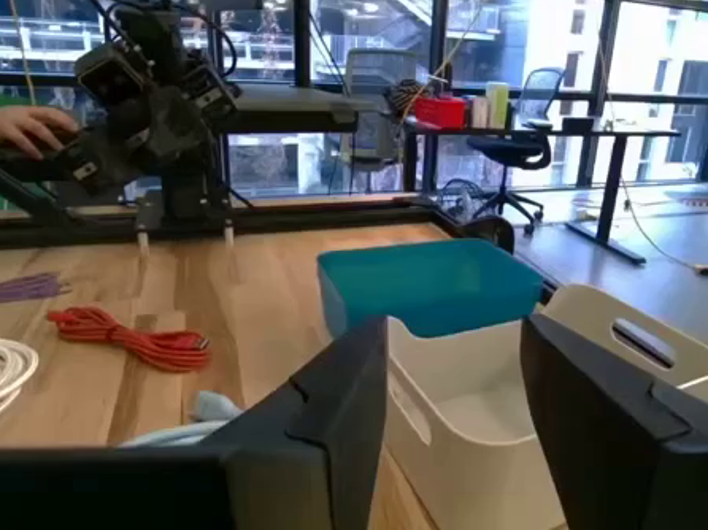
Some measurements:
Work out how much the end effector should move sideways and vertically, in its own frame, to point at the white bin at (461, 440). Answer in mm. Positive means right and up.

(11, -110)

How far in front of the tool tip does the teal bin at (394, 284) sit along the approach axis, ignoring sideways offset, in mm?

327

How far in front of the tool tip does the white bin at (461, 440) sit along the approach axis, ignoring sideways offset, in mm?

93

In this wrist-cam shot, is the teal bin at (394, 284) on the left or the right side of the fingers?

left

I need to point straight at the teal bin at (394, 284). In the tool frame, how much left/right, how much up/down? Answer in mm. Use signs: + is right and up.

(-29, -141)

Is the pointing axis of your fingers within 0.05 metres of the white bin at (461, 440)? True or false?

false

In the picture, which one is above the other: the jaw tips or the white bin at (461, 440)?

the jaw tips

